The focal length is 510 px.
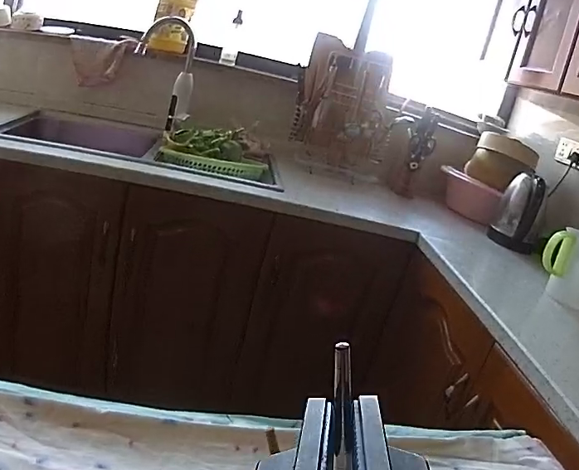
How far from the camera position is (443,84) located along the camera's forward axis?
1.88 metres

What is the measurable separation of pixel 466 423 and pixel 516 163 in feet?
3.02

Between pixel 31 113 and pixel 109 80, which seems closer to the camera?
pixel 31 113

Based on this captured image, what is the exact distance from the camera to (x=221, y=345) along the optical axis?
1312 mm

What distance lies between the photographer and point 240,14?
1614mm

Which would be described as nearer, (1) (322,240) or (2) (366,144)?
(1) (322,240)

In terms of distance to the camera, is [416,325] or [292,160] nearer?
[416,325]

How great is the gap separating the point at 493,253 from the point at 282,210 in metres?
0.56

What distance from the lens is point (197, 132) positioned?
135.7 centimetres

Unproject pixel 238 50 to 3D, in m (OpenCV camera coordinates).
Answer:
(-0.185, -0.647, 1.709)

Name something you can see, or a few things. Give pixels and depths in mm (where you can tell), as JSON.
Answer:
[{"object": "thin metal chopstick", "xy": [341, 385]}, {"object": "kettle", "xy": [519, 210], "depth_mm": 1334}, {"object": "grey L-shaped counter", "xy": [569, 351], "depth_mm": 780}, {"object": "dish rack", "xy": [345, 111], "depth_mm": 1508}, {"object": "sink", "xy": [71, 132], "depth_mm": 1483}, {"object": "jug", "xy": [577, 268], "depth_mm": 996}]

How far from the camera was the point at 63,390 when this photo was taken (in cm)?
130.1

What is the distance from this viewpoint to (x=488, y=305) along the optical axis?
0.89 m

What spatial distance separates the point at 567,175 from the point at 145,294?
1.34 m

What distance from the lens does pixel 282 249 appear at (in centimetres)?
123.9

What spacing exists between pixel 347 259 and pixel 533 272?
48.4 cm

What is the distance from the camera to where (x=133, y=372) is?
51.56 inches

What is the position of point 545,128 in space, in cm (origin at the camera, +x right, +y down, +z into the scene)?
(91.7, -40.5, 167.2)
